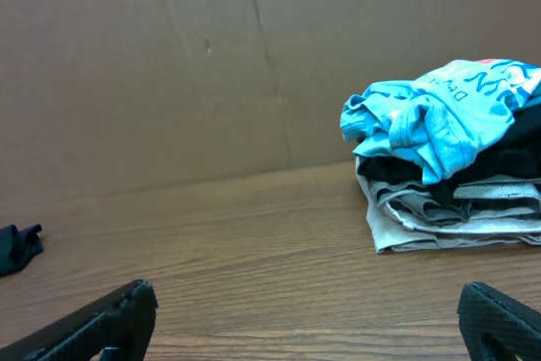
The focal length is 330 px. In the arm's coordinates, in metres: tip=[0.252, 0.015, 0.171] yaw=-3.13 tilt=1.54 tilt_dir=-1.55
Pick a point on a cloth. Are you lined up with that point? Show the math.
Cloth: at (431, 119)
Where the gripper would land if lowered vertically: below the picture
Error right in the picture ≈ 0.118 m
Error up in the picture ≈ 0.251 m
Picture right, in the arm's axes = (cos(yaw), sin(yaw)) = (cos(-3.13), sin(-3.13)) = (-1.000, -0.012)
Picture up, in the arm's axes = (-sin(yaw), cos(yaw)) = (0.012, -1.000)
Move = error right · picture right + error up · picture up = 0.118 · (-1.000, -0.012) + 0.251 · (0.012, -1.000) = (-0.115, -0.252) m
New position = tip + move = (0.252, 0.015) + (-0.115, -0.252) = (0.137, -0.237) m
Length of the move = √((-0.115)² + (-0.252)²) = 0.277 m
Lined up (within 0.02 m)? 0.277 ≥ 0.02, so no
